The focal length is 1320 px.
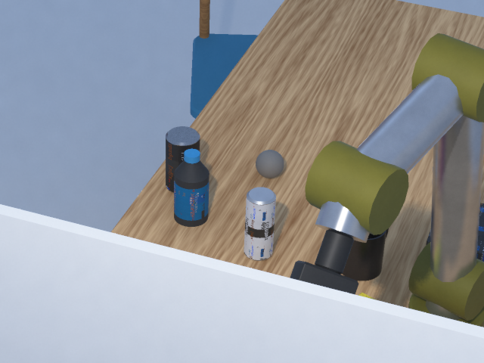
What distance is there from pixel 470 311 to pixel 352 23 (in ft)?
3.762

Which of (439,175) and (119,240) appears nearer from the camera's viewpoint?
(119,240)

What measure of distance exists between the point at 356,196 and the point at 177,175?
2.250ft

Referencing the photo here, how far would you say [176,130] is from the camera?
2552 millimetres

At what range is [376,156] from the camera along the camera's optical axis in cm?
186.4

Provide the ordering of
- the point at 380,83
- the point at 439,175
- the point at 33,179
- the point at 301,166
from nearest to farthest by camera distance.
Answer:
1. the point at 439,175
2. the point at 301,166
3. the point at 380,83
4. the point at 33,179

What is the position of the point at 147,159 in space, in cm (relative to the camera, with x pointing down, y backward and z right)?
(-6.7, -396.1, -28.4)

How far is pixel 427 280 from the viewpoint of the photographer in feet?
7.295

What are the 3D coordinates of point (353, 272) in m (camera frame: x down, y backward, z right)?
(0.164, -2.381, 0.201)

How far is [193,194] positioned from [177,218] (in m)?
0.072

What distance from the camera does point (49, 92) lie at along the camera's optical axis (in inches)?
167.48

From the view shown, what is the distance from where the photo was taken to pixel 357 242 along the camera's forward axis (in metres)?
2.341

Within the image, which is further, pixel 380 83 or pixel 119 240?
pixel 380 83

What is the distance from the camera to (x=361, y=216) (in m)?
1.836

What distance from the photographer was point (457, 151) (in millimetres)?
2003

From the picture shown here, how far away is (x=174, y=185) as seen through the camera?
2480 millimetres

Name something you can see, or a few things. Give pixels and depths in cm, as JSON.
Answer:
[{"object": "ball", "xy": [269, 163], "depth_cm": 260.7}]

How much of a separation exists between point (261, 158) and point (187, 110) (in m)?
1.605
